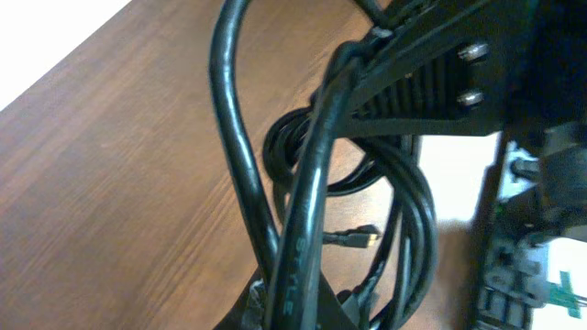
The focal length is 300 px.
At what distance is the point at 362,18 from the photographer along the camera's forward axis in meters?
0.592

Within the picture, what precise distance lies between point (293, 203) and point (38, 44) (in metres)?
0.630

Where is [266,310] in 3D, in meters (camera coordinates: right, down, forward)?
(-0.006, 0.030, 0.061)

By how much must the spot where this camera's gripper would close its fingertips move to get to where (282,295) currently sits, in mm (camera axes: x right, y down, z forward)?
(-2, -6, -32)

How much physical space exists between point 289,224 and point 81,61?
0.628 metres

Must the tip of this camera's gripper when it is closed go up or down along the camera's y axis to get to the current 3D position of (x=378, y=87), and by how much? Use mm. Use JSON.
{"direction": "up", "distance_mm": 65}

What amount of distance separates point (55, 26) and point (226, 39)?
0.595m

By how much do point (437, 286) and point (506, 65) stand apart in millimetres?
339

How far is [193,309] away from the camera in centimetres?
35.5

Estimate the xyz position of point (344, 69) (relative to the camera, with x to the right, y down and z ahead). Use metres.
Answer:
(0.019, -0.036, 0.111)

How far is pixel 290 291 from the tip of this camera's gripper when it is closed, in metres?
0.032

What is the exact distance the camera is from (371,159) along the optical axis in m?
0.154

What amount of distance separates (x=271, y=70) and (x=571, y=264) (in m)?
0.516

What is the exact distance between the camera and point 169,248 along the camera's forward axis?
1.269 feet

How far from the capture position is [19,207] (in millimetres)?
407

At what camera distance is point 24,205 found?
409 mm

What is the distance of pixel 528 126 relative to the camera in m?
0.118

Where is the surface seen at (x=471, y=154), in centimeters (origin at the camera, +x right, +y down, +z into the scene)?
(27.6, -1.7, 46.0)

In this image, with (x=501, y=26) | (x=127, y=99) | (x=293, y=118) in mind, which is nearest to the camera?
(x=501, y=26)

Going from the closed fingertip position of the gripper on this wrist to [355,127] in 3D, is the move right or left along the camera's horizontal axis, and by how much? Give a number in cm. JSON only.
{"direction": "right", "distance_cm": 2.8}

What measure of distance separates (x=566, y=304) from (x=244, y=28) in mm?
644

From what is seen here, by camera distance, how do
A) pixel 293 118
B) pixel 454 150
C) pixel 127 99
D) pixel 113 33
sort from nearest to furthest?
pixel 293 118 < pixel 454 150 < pixel 127 99 < pixel 113 33

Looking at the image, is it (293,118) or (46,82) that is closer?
(293,118)

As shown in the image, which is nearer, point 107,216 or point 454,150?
point 107,216

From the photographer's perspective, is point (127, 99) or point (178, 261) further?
point (127, 99)

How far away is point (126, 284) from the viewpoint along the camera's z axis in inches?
14.41

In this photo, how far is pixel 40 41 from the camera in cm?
49.0
